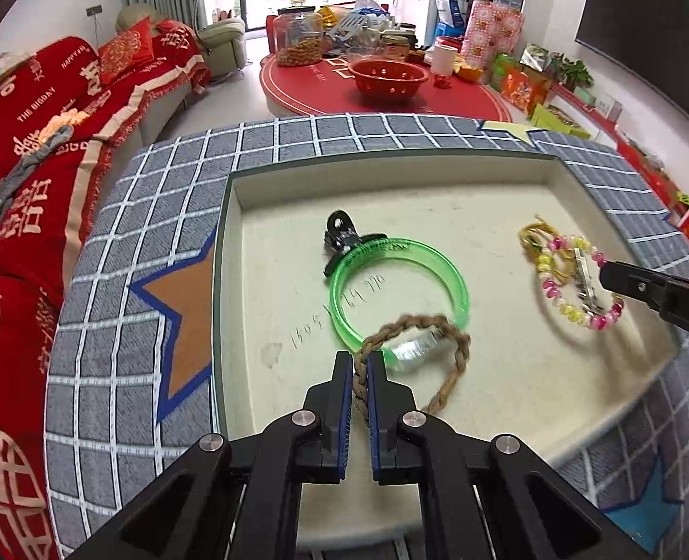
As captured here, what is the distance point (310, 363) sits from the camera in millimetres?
148

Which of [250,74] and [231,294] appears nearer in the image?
[231,294]

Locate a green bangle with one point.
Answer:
[434,262]

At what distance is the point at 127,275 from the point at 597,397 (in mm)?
338

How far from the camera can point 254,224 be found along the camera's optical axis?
202mm

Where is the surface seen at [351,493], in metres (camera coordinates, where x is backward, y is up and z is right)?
(-0.112, -0.098, 0.002)

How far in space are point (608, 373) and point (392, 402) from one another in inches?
6.75

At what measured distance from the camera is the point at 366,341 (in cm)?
13.9

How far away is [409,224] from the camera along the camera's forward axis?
200 millimetres

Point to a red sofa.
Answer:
(21, 134)

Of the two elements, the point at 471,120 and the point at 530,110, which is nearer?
the point at 471,120

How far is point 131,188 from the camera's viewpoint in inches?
9.48

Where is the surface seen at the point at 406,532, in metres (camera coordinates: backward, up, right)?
(-0.100, -0.118, 0.027)

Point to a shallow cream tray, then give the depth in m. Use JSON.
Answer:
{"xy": [454, 181], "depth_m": 0.223}

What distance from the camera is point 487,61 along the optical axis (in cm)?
170.7

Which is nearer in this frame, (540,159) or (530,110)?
(540,159)

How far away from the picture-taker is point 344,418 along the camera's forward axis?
7.9 cm

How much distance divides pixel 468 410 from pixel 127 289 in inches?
9.19

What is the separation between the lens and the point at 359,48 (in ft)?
2.573

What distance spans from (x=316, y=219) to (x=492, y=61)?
2.580 m

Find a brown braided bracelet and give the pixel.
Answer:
[454, 335]
